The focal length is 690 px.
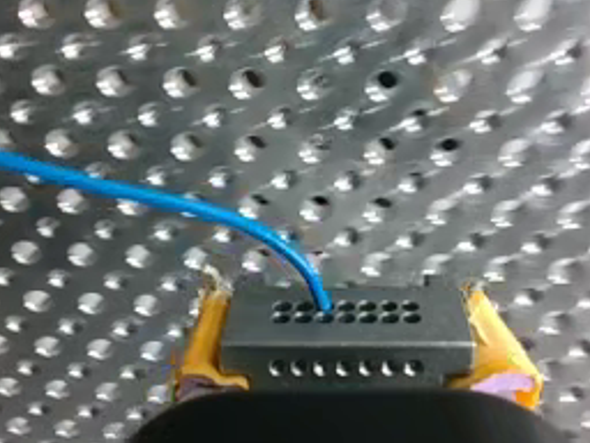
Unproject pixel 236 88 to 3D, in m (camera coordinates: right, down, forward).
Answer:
(-0.017, -0.039, 0.205)

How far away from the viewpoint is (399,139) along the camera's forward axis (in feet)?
0.675

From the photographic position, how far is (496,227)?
21.4 cm

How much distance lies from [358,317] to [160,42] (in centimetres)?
11.8

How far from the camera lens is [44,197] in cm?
23.3

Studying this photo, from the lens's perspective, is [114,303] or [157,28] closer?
[157,28]

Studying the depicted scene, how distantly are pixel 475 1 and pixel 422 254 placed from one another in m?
0.080

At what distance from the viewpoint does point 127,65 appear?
0.207 metres

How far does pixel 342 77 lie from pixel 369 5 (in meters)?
0.021

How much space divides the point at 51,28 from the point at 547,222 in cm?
15.8

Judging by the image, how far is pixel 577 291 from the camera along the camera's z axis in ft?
0.727

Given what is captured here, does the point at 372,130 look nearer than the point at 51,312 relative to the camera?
Yes

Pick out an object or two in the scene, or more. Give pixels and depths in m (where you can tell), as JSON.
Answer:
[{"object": "connector", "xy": [346, 326], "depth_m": 0.117}, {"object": "cable", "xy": [74, 185]}]

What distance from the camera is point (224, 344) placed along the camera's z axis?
114mm

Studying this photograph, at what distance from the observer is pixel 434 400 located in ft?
0.267

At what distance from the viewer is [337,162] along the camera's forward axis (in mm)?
212

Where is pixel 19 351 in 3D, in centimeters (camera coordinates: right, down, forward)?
(-10.2, 4.8, 26.6)

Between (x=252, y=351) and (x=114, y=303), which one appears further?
(x=114, y=303)
